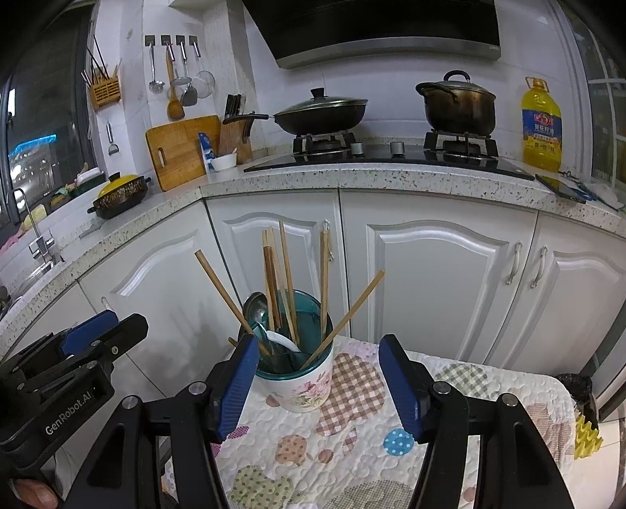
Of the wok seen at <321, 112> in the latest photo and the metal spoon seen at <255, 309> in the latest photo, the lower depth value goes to the metal spoon.
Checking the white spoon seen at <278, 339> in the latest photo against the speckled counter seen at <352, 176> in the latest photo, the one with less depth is the white spoon.
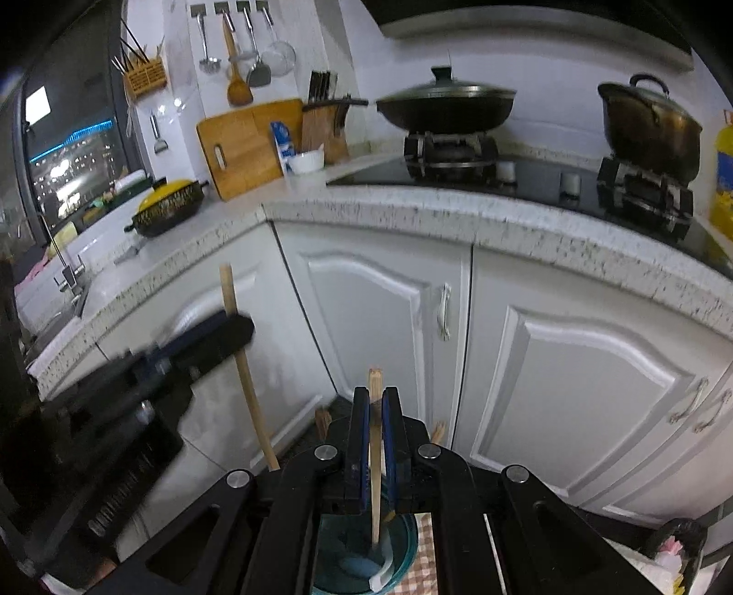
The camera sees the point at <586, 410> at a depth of 355 mm.
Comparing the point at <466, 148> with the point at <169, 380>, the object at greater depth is the point at <466, 148>.
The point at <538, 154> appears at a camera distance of 580 mm.
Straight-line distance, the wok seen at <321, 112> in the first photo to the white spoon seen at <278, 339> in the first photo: 650 mm.
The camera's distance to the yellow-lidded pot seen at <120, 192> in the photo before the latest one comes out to 687 mm.
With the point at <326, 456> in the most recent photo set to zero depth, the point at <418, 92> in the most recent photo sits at 323 mm.
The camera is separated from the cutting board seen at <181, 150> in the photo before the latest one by 871 mm.
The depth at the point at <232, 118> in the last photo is 611 mm.
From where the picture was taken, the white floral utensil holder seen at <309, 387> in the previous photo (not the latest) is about 260 mm away.
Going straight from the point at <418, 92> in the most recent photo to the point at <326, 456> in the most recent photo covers 596 mm.
